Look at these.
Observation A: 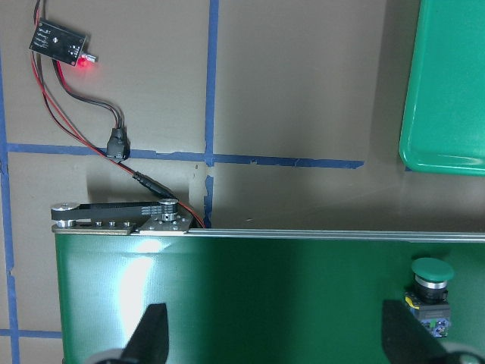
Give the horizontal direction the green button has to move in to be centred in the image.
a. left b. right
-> a
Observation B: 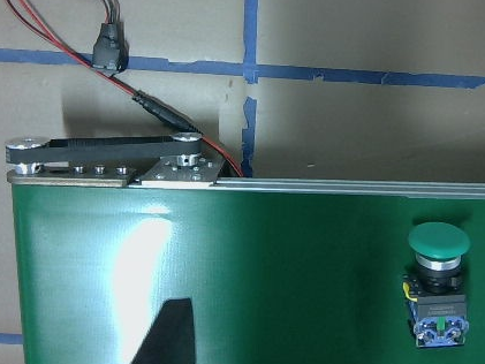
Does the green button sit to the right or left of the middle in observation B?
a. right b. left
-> a
